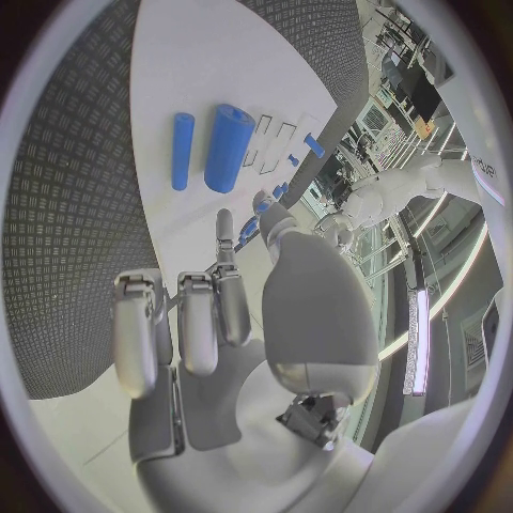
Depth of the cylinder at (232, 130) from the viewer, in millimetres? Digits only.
94
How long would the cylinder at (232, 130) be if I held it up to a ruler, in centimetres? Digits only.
7
